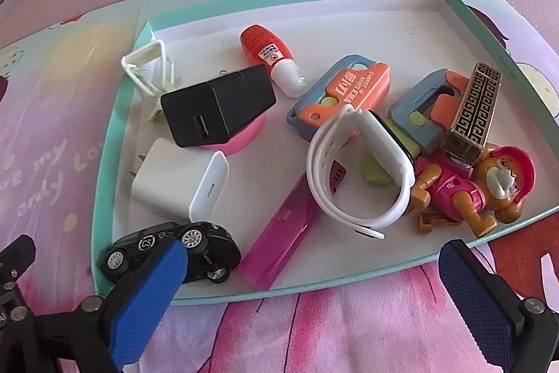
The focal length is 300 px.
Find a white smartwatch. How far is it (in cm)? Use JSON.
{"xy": [330, 138], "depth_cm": 15.0}
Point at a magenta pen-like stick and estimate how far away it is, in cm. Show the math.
Location: (284, 233)
Edges: (268, 223), (299, 245)
Span in the image = sqrt((299 - 268)^2 + (245 - 223)^2) = 38 px
Actual span ≈ 2.0 cm
Distance from the camera = focal length * actual span / span in the image = 300 * 2.0 / 38 = 15.8 cm
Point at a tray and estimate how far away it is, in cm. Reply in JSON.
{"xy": [418, 29], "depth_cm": 25.2}
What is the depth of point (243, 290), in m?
0.142
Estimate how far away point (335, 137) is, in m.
0.152
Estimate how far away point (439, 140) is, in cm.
16.7
